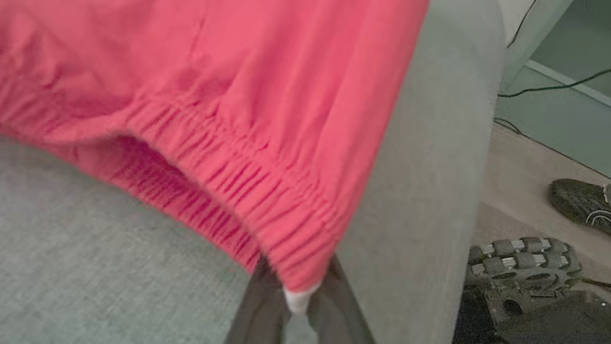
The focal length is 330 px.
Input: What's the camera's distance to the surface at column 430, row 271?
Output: approx. 0.156m
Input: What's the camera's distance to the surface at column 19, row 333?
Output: approx. 0.093m
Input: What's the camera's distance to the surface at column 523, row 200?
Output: approx. 0.863m
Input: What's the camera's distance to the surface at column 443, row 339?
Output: approx. 0.137m
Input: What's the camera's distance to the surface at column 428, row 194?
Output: approx. 0.185m
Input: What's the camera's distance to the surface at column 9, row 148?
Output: approx. 0.127m
